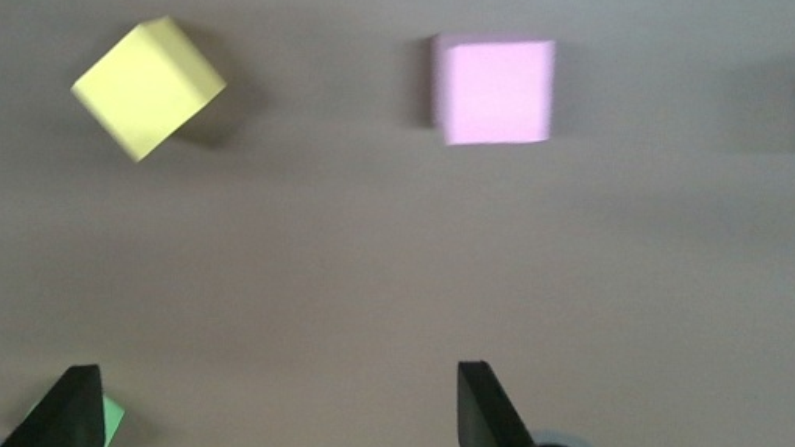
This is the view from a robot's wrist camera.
**In this picture, how far from the camera is the yellow block at 147,84, in cm?**
about 36.4 cm

**How far above or below the gripper's pointing line does the yellow block at 147,84 sit in the in-hand camera, in cm?**
up: 7.6 cm

**How much lateral travel brings the tool tip in line with the yellow block at 147,84, in cm?**
left: 9.3 cm

